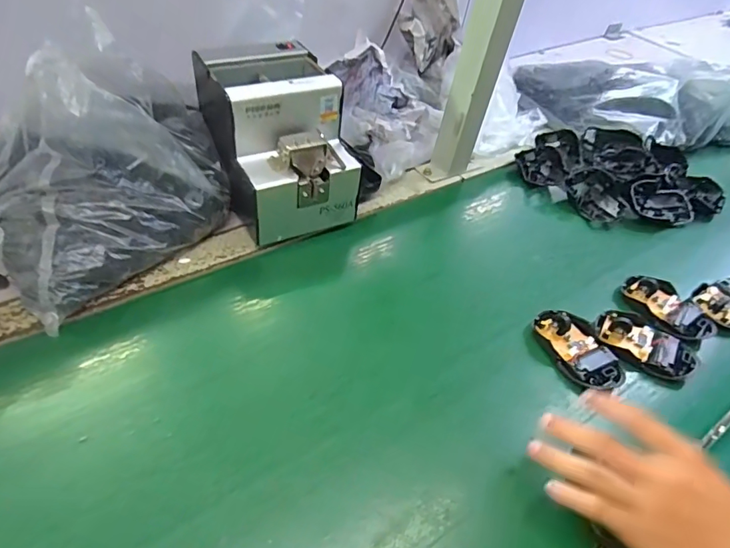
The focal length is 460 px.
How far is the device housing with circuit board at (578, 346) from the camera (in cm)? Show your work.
Endpoints: (545, 310), (610, 391)
Real span ≈ 10.1 cm
Apparent span = √((610 − 545)² + (391 − 310)²) = 104 px
Distance = focal length × real span / apparent span = 460 × 10.1 / 104 = 44.7 cm
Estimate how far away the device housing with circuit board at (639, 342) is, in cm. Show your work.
Endpoints: (596, 318), (692, 372)
Real span ≈ 11.0 cm
Apparent span = √((692 − 596)² + (372 − 318)²) = 110 px
Distance = focal length × real span / apparent span = 460 × 11.0 / 110 = 46.0 cm
